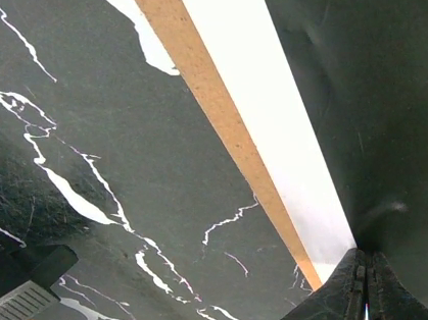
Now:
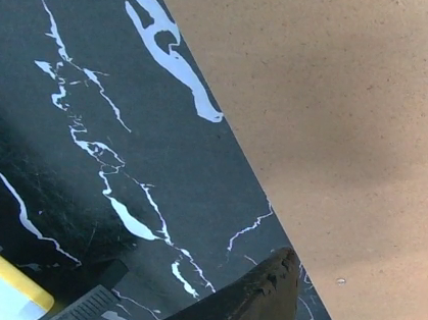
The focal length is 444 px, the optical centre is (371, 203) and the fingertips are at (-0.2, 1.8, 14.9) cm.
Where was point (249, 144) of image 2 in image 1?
[217, 110]
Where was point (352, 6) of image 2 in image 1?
out of view
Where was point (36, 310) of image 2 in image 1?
out of view
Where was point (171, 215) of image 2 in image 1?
[127, 196]
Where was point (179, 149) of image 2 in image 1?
[126, 110]
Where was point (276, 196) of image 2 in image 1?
[260, 182]
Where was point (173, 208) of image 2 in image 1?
[128, 188]
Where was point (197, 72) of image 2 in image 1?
out of view
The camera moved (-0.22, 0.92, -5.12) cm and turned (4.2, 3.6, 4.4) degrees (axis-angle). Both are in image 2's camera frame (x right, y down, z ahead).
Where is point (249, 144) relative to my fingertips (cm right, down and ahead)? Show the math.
In image 1: (217, 110)
Lens distortion: small
With the camera's turn undone = (217, 110) rotated by (-4.2, -3.6, -4.4) degrees = (181, 155)
Disparity in x = 181 − 249 = -68 px
Pixels from centre = 181 − 371 = -190 px
Depth = (focal length × move right − pixels from centre × move ahead) / disparity = (444 × (-0.22) − (-190) × (-5.12)) / (-68) = (-97.68 − 972.8) / (-68) = -1070.48 / (-68) = 15.7 cm
Right of the camera = (x − centre x) × depth / focal length = (249 − 371) × 15.7 / 444 = -4.3 cm
Down from the camera = (y − centre y) × depth / focal length = (144 − 203) × 15.7 / 444 = -2.1 cm
From the fingertips = (right, down, depth) − fingertips = (-4.3, -2.1, 15.7) − (-0.2, 1.8, 14.9) = (-4.1, -3.9, 0.8) cm
Between the fingers? no
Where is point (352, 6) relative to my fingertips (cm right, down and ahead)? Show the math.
In image 1: out of view, so can't triangulate
Estimated depth ≈ 13.4 cm
Right of the camera = (x − centre x) × depth / focal length = (352 − 371) × 13.4 / 444 = -0.6 cm
Down from the camera = (y − centre y) × depth / focal length = (6 − 203) × 13.4 / 444 = -5.9 cm
From the fingertips = (right, down, depth) − fingertips = (-0.6, -5.9, 13.4) − (-0.2, 1.8, 14.9) = (-0.4, -7.7, -1.5) cm
Between the fingers? no
